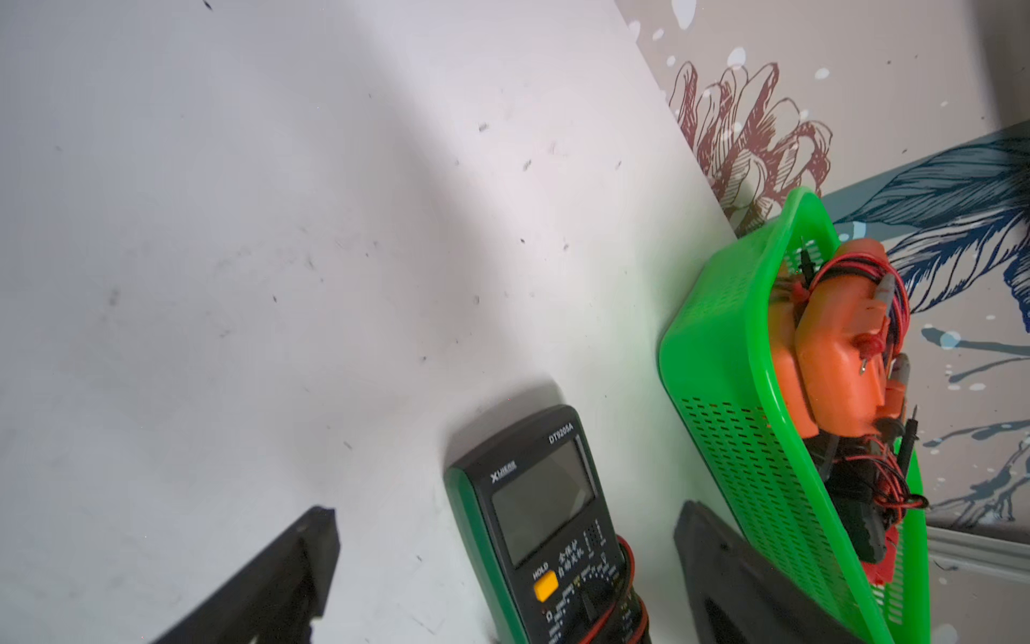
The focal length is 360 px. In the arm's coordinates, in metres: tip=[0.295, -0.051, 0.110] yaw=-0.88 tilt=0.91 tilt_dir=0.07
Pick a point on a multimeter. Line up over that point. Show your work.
Multimeter: at (547, 519)
Where the gripper would land: (384, 467)
Gap right in the picture ≈ 0.078 m
Gap up in the picture ≈ -0.028 m
Picture right, in the arm's axes = (cos(yaw), sin(yaw)) = (cos(-0.88), sin(-0.88)) = (0.637, -0.771)
Picture up, in the arm's axes = (-sin(yaw), cos(yaw)) = (0.771, 0.637)
Move = gap right * picture right + gap up * picture up = 0.078 * (0.637, -0.771) + (-0.028) * (0.771, 0.637) = (0.028, -0.078) m
New position = tip + move = (0.295, -0.051) + (0.028, -0.078) = (0.323, -0.129) m
Length of the move = sqrt(0.028^2 + (-0.078)^2) = 0.083 m
Already lined up (within 0.02 m)? 0.083 >= 0.02, so no
